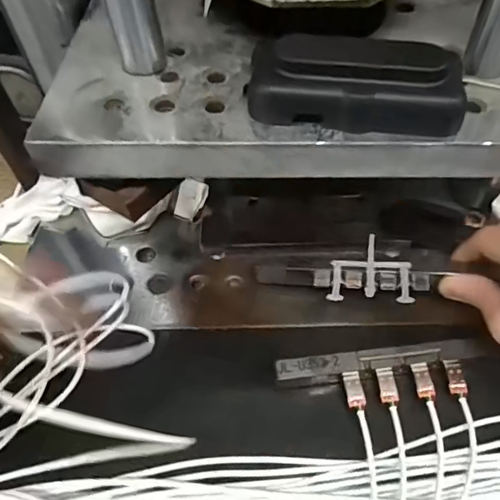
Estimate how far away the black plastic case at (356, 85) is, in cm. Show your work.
Opposite edges: (250, 79), (466, 95)
Actual size ~ 10.5 cm
Apparent size = sqrt((466 - 250)**2 + (95 - 79)**2) = 217 px
Focal length ~ 460 px
Depth = focal length * actual size / apparent size = 460 * 10.5 / 217 = 22.3 cm
